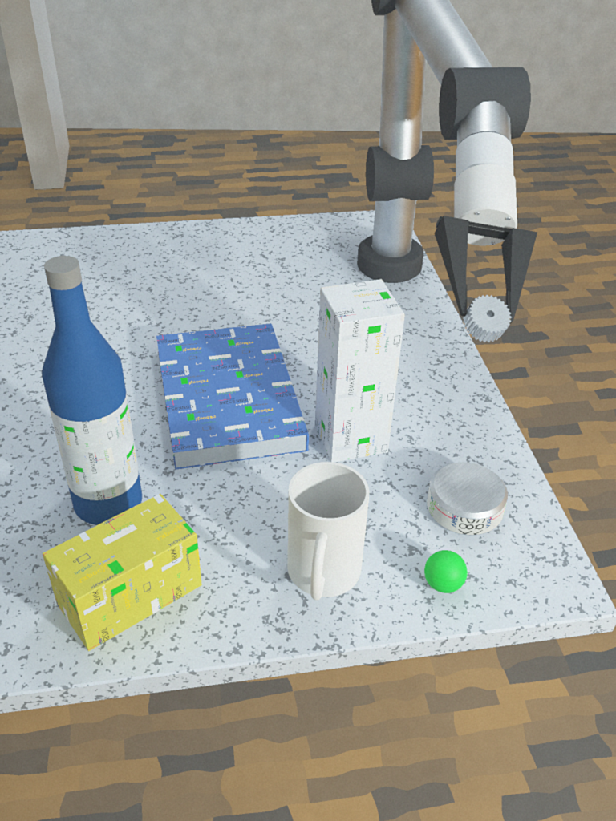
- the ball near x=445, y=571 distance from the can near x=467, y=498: 11 centimetres
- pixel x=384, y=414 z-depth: 94 centimetres
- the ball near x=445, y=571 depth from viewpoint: 80 centimetres
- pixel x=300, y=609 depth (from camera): 81 centimetres
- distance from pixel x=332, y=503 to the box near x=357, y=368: 15 centimetres
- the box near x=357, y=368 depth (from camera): 88 centimetres
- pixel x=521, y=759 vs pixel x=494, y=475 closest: Pixel x=494, y=475
